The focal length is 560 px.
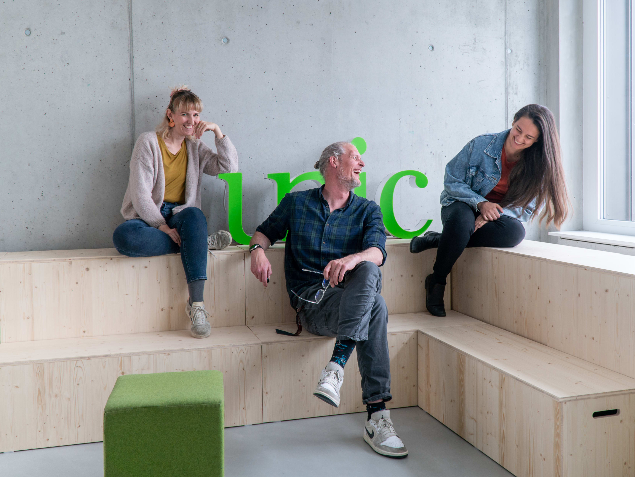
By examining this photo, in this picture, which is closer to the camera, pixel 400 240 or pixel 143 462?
pixel 143 462

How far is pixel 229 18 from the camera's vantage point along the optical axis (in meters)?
3.39

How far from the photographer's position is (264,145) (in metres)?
3.49

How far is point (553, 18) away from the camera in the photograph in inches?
156

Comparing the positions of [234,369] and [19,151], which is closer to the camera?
[234,369]

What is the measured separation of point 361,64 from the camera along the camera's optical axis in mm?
3649

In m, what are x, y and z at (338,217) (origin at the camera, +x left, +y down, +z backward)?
(-0.10, -0.10, -2.78)

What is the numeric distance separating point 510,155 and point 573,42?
147 cm

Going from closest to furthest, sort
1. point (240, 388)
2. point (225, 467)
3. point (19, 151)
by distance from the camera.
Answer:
point (225, 467) → point (240, 388) → point (19, 151)

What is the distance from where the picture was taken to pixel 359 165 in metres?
2.80

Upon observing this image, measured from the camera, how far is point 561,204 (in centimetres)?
297

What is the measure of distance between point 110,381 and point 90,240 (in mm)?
1062

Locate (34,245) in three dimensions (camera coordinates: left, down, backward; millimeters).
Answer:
(1588, 38, -3196)

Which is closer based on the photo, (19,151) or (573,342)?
(573,342)

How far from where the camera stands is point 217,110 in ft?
11.2

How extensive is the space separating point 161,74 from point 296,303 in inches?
62.8

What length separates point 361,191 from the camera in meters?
3.51

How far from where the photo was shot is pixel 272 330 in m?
2.91

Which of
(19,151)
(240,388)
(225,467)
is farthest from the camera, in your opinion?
(19,151)

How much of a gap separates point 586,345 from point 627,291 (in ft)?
1.07

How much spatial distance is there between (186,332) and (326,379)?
0.95m

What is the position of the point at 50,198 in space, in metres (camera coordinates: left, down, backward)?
(1.50, -0.22, -3.20)

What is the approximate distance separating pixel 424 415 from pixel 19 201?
2457 mm
